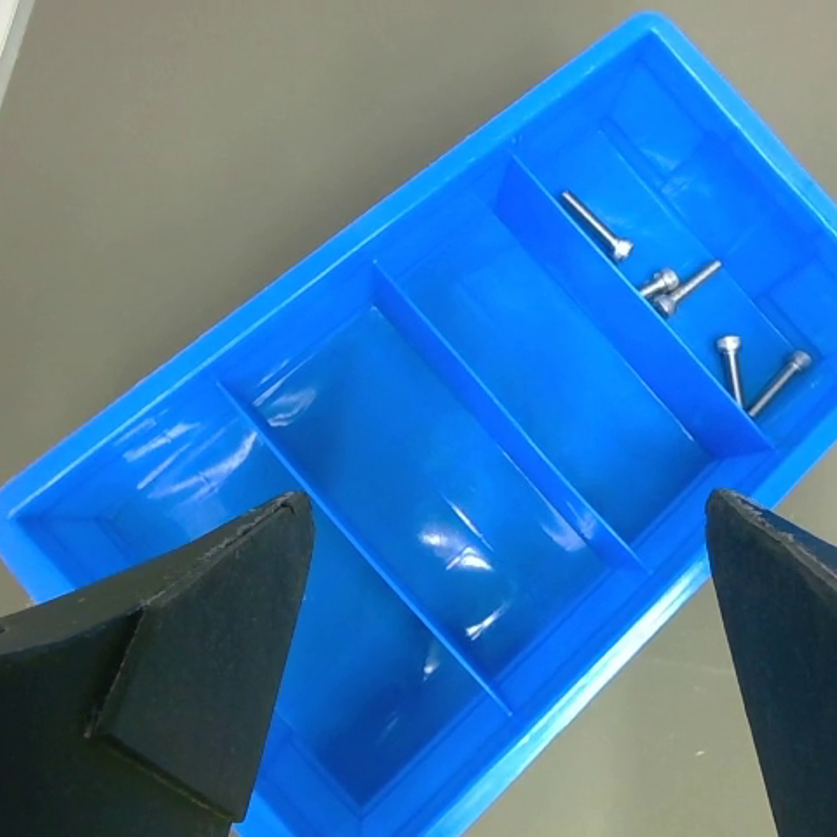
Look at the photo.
Where does the silver screw at (619,244) sit, left or right, with respect to the gripper?
Answer:
Right
